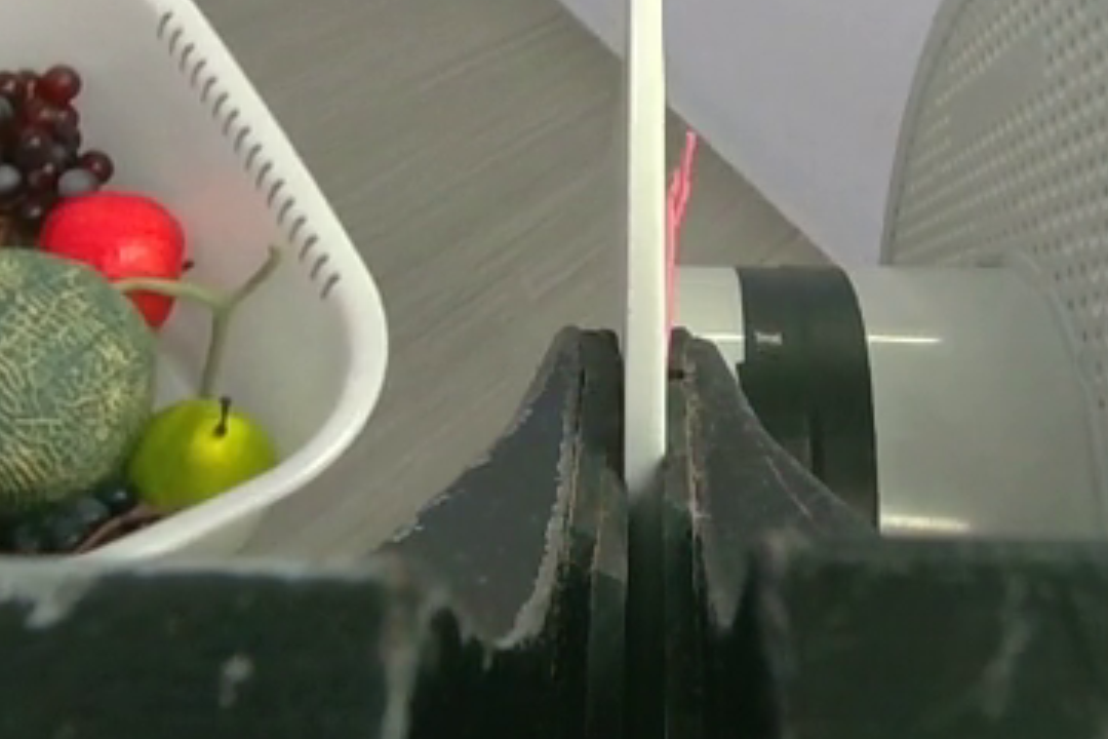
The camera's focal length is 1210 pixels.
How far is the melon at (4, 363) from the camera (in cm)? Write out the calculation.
Actual size ≈ 11.0 cm
Edge pixels: (4, 250), (4, 509)
Apparent size = 509 - 250 = 259 px
Depth = focal length · actual size / apparent size = 1210 · 11.0 / 259 = 51.4 cm
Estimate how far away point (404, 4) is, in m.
0.929
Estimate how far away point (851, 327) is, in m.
0.168
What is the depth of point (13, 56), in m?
0.648
